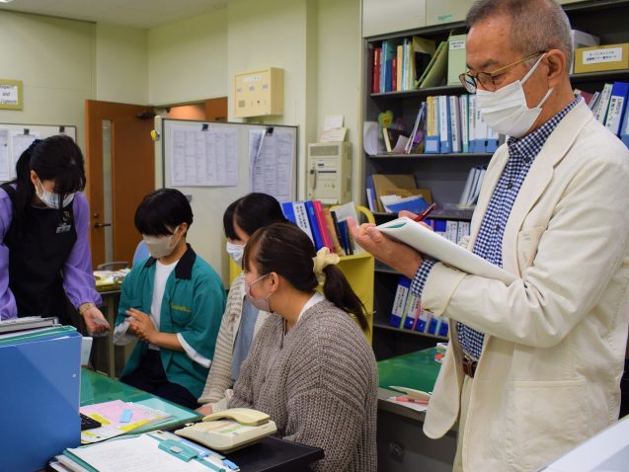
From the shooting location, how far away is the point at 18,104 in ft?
19.6

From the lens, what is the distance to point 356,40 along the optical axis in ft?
15.9

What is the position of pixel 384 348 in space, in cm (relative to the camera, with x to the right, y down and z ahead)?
(47, 74, 457)

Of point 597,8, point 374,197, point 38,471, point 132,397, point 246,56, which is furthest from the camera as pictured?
point 246,56

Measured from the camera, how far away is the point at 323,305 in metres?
1.94

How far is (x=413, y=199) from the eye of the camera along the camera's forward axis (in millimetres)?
4330

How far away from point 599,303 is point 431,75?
3.04 m

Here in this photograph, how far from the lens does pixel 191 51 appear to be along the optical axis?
623cm

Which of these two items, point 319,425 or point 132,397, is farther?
point 132,397

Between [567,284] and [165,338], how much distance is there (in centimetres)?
182

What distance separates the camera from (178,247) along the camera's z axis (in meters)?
2.85

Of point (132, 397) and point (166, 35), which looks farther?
point (166, 35)

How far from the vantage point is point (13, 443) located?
144cm

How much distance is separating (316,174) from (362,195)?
0.50 m

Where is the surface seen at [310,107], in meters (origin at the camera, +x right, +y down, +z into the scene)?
(-0.03, -0.94, 5.05)

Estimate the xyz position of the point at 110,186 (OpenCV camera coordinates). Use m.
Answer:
(-1.87, -0.46, 6.30)

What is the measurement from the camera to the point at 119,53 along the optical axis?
6546 mm

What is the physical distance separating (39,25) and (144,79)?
3.44ft

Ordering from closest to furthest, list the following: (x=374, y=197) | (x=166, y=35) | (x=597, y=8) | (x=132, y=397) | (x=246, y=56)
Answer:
(x=132, y=397), (x=597, y=8), (x=374, y=197), (x=246, y=56), (x=166, y=35)

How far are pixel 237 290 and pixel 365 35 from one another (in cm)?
232

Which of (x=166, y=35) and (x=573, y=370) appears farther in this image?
(x=166, y=35)

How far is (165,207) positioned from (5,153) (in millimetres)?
3770

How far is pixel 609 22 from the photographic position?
362cm
